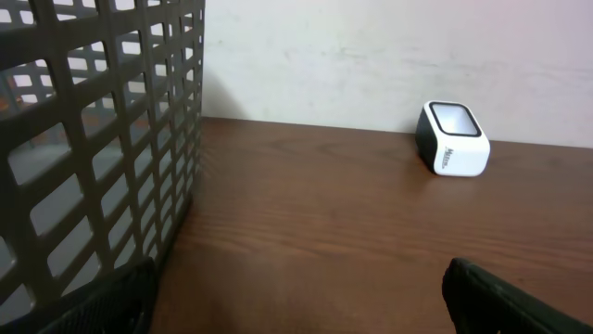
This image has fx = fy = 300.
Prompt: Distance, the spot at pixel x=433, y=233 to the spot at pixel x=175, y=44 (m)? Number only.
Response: 0.342

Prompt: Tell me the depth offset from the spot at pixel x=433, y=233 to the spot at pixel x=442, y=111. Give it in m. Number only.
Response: 0.135

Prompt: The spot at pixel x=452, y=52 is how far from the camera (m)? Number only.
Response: 0.529

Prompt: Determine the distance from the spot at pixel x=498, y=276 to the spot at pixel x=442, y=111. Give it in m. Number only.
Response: 0.280

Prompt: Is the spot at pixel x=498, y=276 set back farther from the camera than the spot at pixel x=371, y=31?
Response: nope

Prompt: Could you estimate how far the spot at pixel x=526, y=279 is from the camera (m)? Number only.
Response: 0.319

